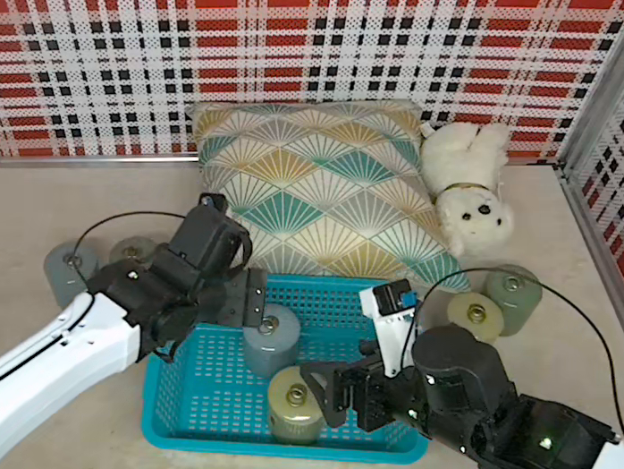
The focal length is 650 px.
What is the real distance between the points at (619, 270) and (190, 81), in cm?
81.8
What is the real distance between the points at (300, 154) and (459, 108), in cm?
38.8
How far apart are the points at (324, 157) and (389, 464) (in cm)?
45.0
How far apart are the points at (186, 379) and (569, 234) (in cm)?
71.9
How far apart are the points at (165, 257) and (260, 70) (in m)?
0.612
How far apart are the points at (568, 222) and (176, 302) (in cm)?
86.2
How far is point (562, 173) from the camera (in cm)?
125.2
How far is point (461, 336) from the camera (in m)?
0.571
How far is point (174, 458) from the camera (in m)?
0.882
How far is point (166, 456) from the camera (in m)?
0.884
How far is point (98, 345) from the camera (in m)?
0.526
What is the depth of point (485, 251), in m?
1.084
